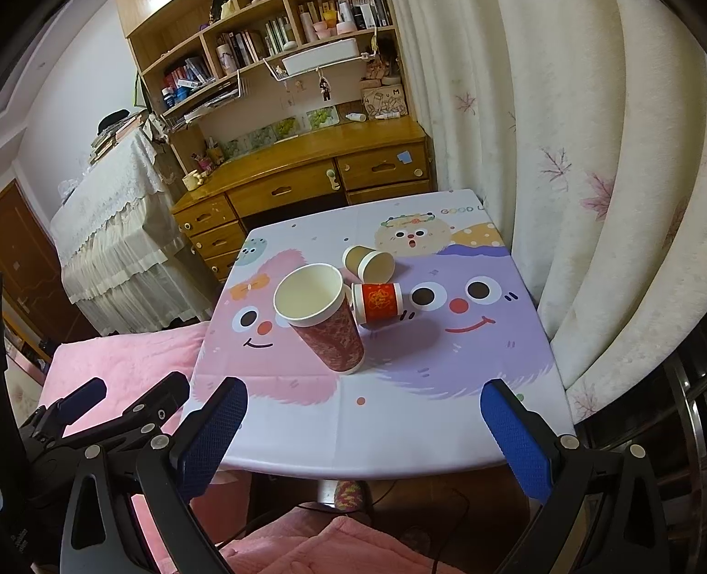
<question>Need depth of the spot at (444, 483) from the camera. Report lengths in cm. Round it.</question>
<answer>94cm</answer>
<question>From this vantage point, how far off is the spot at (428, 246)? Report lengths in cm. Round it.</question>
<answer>77cm</answer>
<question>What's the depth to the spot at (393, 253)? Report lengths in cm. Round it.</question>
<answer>78cm</answer>
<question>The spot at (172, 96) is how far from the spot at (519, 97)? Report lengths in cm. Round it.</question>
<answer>216cm</answer>
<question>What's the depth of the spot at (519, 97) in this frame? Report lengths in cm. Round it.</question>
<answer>40cm</answer>
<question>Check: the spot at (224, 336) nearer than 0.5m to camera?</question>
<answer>no</answer>
